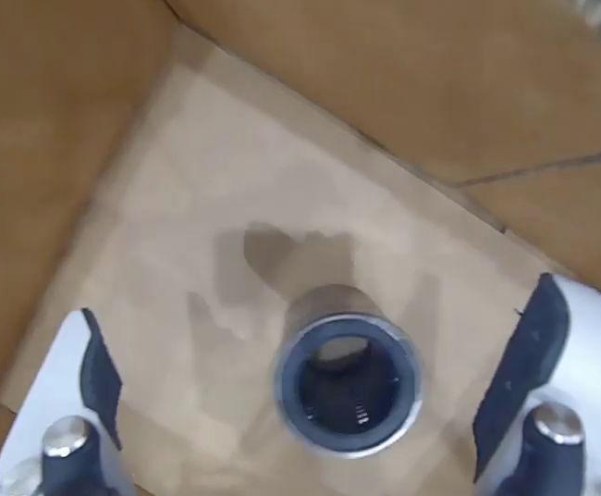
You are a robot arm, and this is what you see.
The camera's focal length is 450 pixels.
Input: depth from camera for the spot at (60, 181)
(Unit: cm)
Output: 18.5 cm.
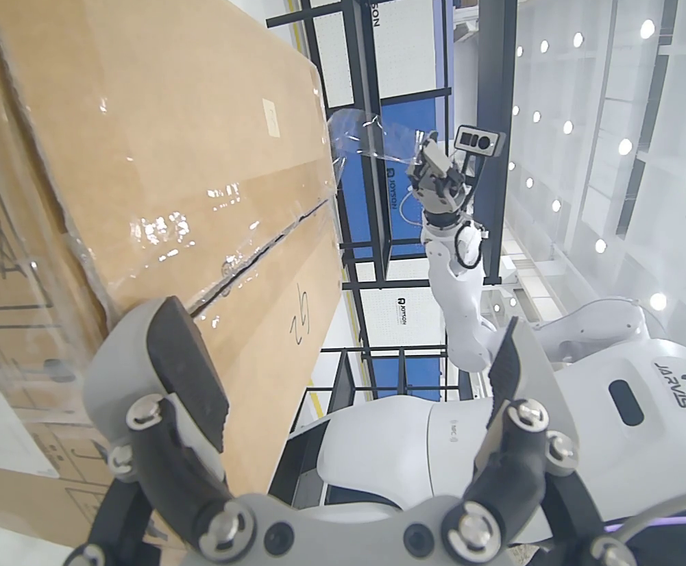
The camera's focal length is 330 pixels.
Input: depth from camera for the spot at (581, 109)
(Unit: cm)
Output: 431.9 cm.
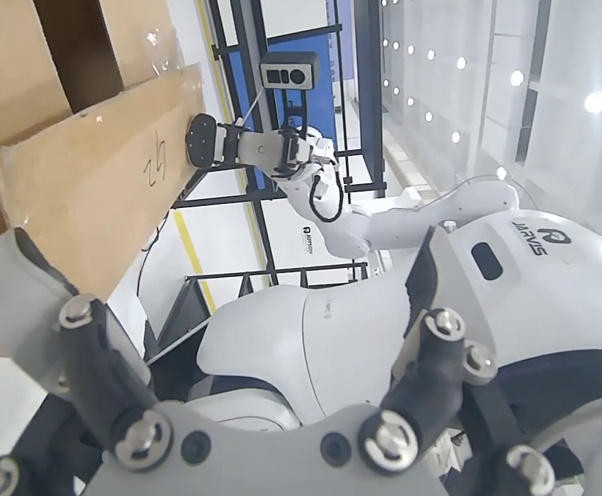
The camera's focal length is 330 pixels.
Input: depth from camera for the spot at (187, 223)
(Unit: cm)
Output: 204.9 cm.
